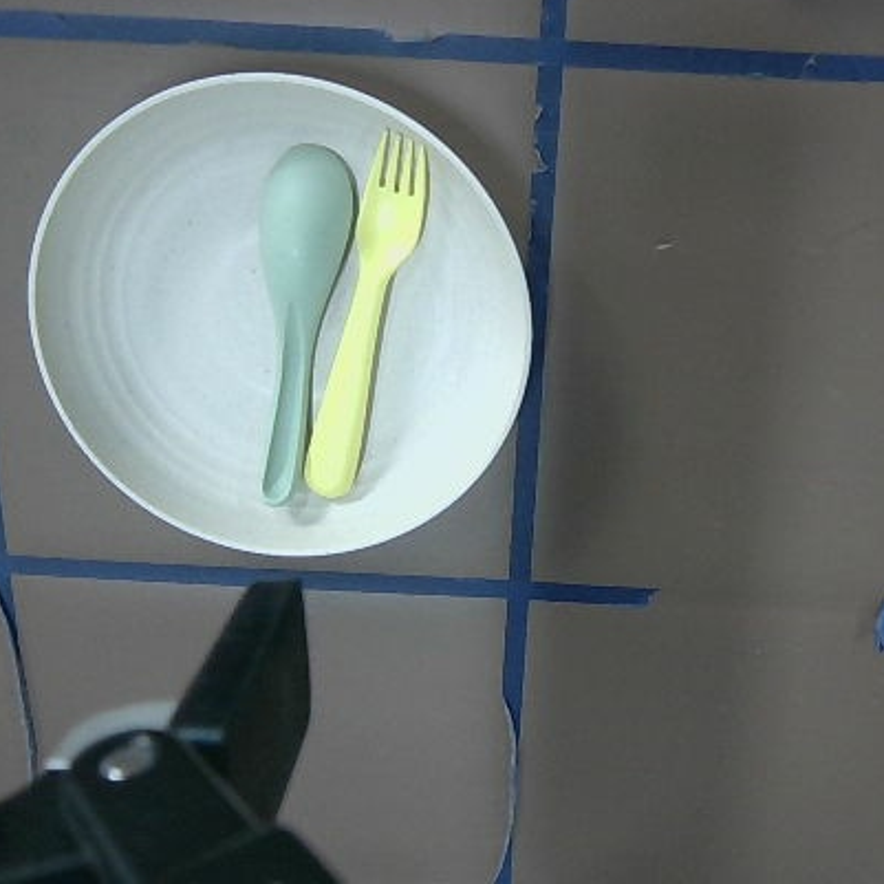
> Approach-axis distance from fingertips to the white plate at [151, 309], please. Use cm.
26.8 cm
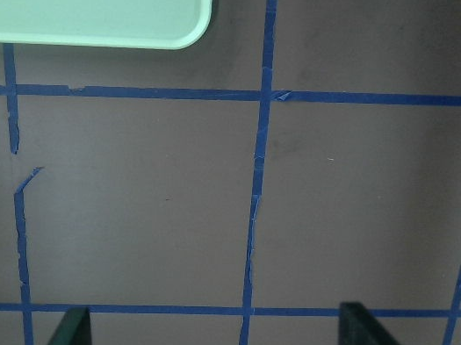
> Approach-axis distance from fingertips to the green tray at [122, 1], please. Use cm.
22.8 cm
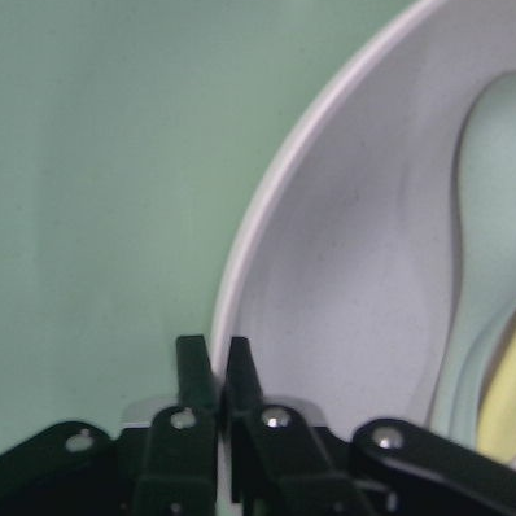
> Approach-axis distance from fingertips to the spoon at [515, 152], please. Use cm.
3.1 cm
